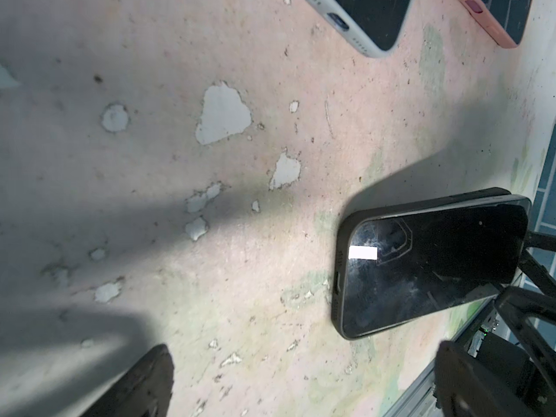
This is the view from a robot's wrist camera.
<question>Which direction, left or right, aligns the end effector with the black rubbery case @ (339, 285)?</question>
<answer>right</answer>
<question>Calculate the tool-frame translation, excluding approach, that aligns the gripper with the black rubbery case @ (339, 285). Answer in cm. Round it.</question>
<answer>right by 2 cm; down by 3 cm</answer>
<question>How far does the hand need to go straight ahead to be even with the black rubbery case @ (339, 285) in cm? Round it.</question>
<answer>6 cm</answer>
